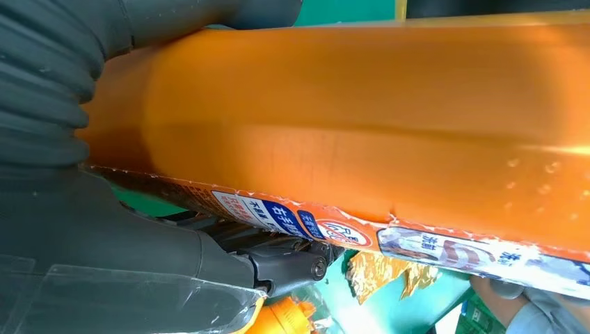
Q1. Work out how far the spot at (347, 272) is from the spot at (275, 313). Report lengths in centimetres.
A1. 13.1 cm.

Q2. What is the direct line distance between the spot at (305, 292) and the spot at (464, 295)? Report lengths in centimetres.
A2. 58.3 cm.

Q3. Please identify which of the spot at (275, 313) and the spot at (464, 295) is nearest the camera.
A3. The spot at (275, 313).

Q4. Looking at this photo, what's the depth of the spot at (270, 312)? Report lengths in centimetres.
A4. 32.7 cm.

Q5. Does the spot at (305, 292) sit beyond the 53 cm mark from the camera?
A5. No.

